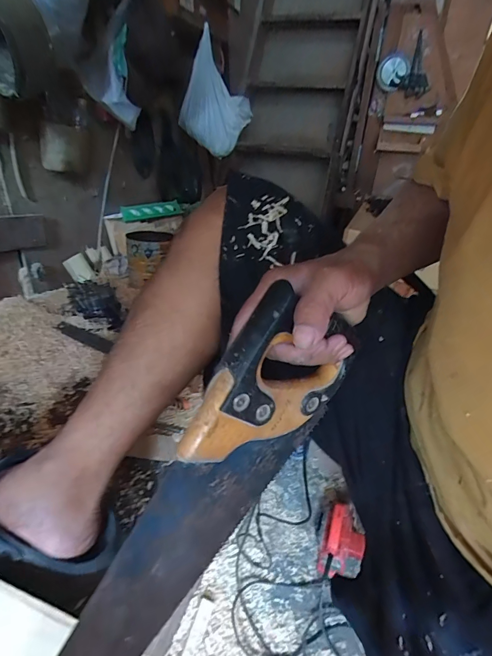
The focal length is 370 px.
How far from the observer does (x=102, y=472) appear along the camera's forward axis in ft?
1.30

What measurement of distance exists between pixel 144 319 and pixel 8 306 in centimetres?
60.2

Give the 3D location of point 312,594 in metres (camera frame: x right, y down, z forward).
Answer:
(0.198, 0.793, 1.088)

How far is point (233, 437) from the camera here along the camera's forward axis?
0.26m

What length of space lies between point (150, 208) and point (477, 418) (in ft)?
5.06

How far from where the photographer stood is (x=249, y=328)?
256 millimetres

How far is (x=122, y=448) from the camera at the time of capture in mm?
402

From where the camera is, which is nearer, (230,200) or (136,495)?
(230,200)

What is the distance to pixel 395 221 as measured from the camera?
34.1 centimetres

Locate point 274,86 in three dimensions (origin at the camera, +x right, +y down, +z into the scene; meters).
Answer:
(0.166, -1.380, 2.096)

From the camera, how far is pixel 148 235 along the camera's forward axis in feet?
3.50

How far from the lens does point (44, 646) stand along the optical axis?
12.64 inches

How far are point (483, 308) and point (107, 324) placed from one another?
2.525 ft

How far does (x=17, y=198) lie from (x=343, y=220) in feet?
6.55

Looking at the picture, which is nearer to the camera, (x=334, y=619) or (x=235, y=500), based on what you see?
(x=235, y=500)

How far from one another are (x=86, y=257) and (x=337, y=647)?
1.47 m

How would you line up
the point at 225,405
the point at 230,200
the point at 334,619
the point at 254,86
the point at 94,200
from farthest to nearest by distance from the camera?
the point at 254,86 > the point at 94,200 > the point at 334,619 > the point at 230,200 > the point at 225,405

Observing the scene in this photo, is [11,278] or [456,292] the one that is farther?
[11,278]

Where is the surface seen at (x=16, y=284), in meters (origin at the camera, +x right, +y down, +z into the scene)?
(-0.793, -0.149, 1.265)

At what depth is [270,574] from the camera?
113.5cm

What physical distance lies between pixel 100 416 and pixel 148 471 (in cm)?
18.1

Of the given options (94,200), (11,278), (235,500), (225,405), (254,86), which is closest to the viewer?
(225,405)

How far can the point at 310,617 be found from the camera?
103.9 centimetres
